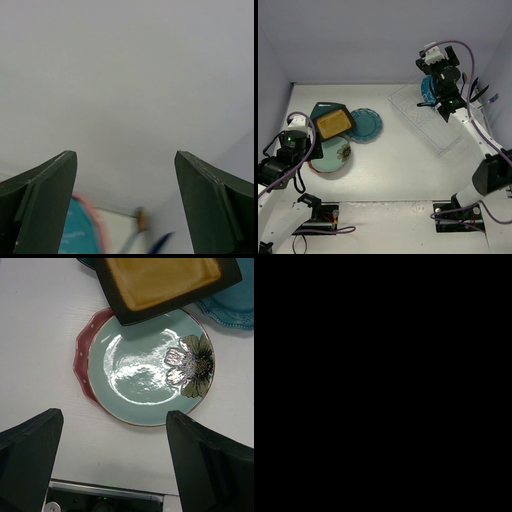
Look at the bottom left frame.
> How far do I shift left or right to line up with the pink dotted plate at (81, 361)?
My estimate is 61 millimetres left.
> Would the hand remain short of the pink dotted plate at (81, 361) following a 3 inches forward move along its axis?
yep
